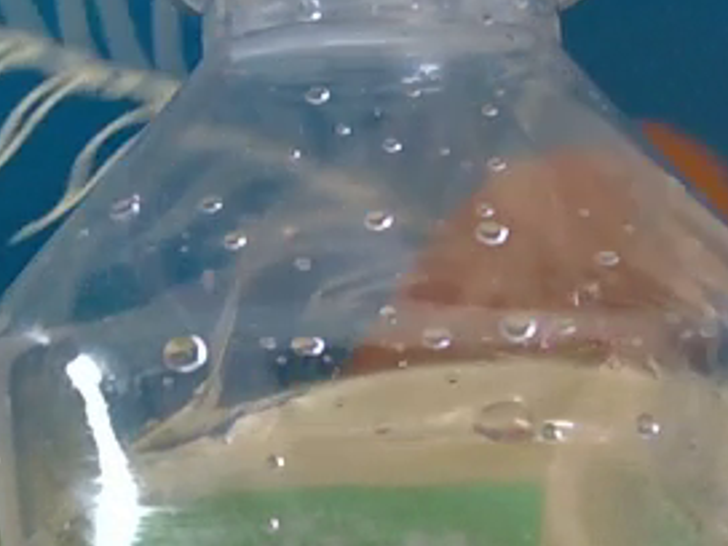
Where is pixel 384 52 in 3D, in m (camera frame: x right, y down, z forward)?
(0.001, -0.015, 0.073)

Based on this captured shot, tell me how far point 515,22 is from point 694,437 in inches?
1.24

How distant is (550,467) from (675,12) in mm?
248

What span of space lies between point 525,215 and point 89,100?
0.537 feet

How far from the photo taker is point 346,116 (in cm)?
7.1

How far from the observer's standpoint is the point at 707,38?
292mm

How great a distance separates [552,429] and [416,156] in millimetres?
20

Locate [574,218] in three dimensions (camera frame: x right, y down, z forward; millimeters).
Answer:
(13, -3, 66)

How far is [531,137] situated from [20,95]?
15.8 centimetres

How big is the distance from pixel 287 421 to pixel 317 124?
22 millimetres

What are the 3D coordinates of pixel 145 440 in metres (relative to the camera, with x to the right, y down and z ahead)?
(-0.012, 0.010, 0.060)

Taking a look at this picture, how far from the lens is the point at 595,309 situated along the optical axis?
0.203 feet

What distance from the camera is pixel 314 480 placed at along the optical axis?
5.7 centimetres

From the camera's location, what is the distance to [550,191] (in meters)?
0.07

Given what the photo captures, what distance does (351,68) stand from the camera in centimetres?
7.3

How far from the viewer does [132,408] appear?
0.06 meters

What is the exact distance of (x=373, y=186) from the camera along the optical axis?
67 millimetres

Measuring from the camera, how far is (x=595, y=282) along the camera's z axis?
6.3 centimetres
